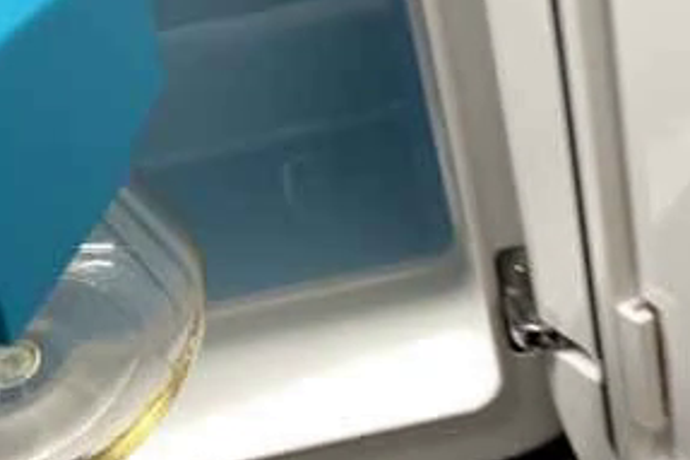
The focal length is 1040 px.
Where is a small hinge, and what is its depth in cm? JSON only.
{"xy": [530, 333], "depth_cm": 27.5}
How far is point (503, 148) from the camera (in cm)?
26.4
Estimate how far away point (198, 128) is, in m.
0.470
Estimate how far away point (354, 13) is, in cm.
45.8
